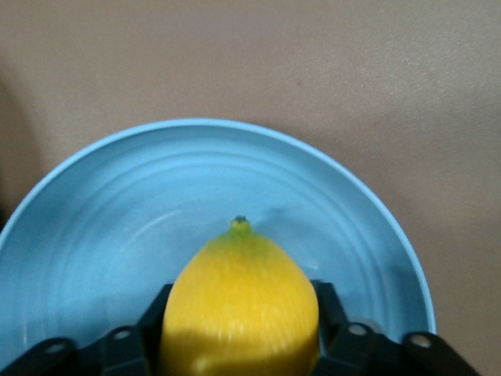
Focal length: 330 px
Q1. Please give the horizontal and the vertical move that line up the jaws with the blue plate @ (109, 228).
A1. Go 6.7 centimetres to the left and 3.5 centimetres up.

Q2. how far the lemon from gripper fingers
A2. It's 6.5 centimetres.

